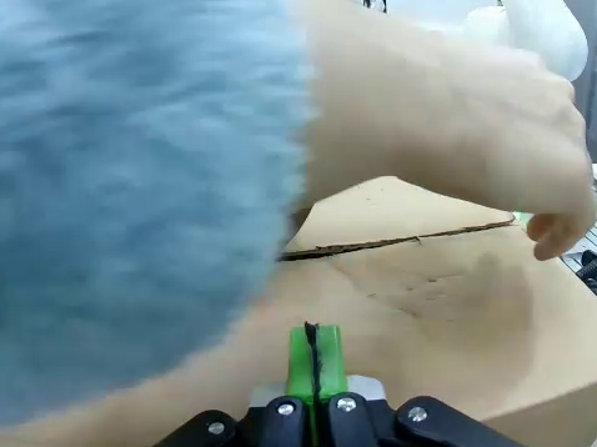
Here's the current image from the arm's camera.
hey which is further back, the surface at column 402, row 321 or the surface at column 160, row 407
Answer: surface at column 402, row 321
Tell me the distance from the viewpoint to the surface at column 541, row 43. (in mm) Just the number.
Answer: 537
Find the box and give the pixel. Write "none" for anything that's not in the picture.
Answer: column 448, row 294
